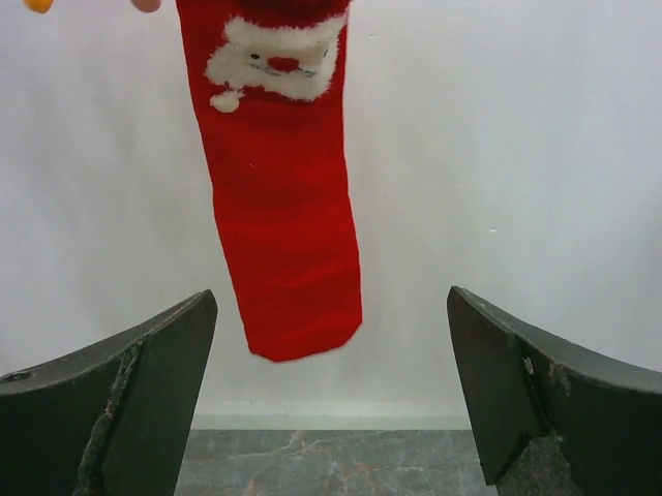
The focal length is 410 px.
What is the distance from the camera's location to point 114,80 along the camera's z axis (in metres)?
0.30

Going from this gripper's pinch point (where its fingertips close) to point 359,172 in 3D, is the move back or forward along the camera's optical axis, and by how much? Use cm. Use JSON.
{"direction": "forward", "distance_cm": 17.1}

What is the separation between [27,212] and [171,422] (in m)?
0.35

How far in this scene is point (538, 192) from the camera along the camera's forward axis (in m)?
0.32

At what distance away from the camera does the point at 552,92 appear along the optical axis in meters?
0.29

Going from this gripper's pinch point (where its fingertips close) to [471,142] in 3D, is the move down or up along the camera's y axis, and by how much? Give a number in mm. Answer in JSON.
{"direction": "up", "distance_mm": 100}

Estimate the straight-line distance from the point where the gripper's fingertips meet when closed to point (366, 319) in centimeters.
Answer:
23.6

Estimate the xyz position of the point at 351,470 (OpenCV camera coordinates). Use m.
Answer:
(0.013, 0.197, 0.359)

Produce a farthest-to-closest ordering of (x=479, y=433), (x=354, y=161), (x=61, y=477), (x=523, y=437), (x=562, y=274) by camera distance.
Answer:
(x=562, y=274) → (x=354, y=161) → (x=479, y=433) → (x=523, y=437) → (x=61, y=477)

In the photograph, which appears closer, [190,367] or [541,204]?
[190,367]

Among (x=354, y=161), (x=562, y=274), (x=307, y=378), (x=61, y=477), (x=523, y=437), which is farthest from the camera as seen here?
(x=307, y=378)

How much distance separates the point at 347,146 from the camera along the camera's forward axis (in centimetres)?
31.2

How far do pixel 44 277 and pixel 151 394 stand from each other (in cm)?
37.1

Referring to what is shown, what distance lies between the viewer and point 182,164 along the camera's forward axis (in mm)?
327

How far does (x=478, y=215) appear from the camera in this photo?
32.9 cm

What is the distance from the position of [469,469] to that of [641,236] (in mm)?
245

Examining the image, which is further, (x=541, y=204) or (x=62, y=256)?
(x=62, y=256)

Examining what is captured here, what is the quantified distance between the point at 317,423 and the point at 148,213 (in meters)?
0.26

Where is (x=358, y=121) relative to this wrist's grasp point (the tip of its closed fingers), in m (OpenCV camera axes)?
(0.018, -0.115, 0.154)

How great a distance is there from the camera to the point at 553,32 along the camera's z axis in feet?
0.89

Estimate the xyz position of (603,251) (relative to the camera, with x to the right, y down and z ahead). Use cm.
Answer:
(22.3, 0.2, 33.5)

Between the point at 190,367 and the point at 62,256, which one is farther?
the point at 62,256

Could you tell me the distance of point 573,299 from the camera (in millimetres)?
356

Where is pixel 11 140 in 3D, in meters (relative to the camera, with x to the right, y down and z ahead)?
(-0.266, -0.090, 0.327)

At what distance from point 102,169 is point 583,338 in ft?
1.48

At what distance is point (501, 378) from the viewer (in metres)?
0.10

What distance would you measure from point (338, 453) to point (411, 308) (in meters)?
0.15
